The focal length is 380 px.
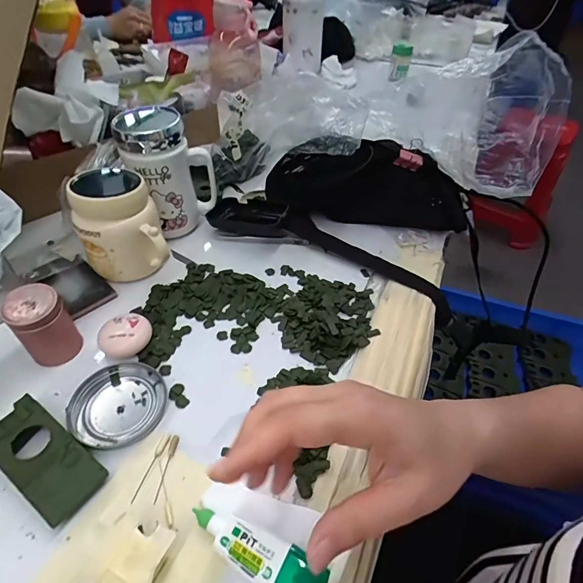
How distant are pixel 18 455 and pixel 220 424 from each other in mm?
150

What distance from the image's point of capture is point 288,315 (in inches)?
16.16

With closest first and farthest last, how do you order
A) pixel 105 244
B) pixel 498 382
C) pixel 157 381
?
pixel 157 381, pixel 105 244, pixel 498 382

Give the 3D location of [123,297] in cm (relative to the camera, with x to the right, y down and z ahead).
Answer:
(-18.9, 0.7, 42.8)

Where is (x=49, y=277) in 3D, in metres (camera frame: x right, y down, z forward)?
(-0.277, -0.016, 0.436)

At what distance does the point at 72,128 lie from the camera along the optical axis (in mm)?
497

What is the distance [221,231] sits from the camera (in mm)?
505

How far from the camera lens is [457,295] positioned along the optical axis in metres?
0.920

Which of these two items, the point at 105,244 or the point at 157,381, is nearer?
the point at 157,381

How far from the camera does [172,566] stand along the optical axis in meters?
0.260

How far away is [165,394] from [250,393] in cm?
7.6

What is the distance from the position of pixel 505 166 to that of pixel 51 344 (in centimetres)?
56.4

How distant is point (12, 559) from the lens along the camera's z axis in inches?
10.19

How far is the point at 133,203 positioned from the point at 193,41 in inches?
25.84

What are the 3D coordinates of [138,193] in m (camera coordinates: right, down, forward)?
(-0.157, -0.100, 0.390)

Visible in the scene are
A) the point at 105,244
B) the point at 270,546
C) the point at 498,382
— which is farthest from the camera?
the point at 498,382

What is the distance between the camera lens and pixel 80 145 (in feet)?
1.710

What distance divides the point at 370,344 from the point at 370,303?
60 millimetres

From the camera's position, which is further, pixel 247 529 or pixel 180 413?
pixel 180 413

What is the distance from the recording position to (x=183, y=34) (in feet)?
2.733

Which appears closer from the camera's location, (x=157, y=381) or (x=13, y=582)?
(x=13, y=582)

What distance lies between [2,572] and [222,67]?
793 mm

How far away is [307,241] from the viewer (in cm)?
49.8
